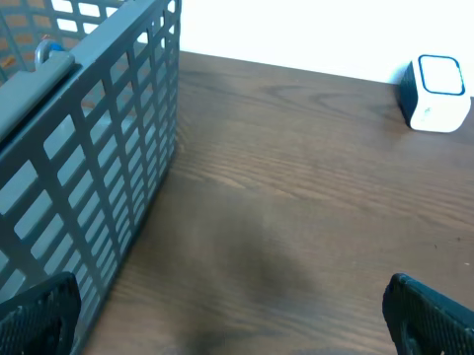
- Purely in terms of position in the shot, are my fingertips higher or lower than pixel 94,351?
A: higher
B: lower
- A
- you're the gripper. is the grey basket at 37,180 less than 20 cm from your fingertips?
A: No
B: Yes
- B
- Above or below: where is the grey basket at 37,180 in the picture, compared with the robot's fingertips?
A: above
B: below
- A
